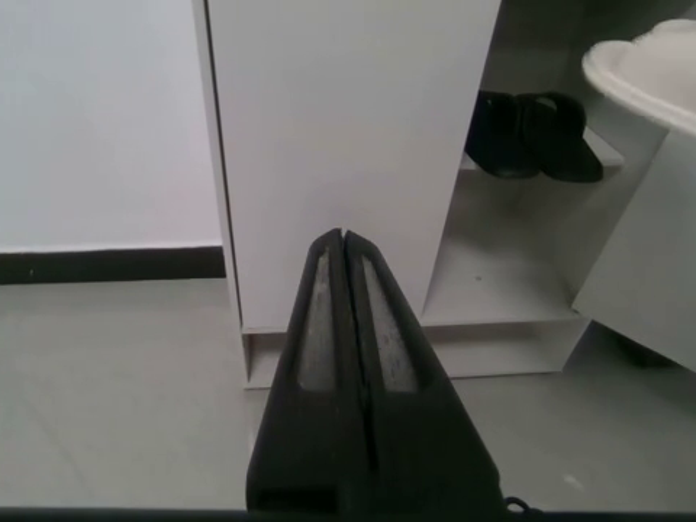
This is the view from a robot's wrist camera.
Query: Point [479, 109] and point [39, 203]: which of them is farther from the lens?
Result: It's point [39, 203].
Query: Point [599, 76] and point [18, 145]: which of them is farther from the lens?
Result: It's point [18, 145].
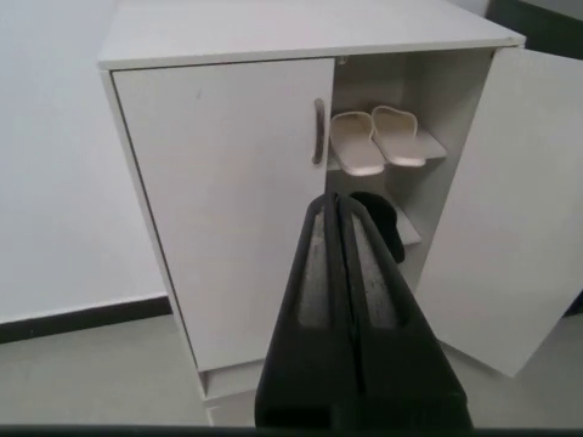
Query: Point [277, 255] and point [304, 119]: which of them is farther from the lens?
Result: It's point [277, 255].
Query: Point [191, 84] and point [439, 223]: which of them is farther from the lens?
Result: It's point [439, 223].
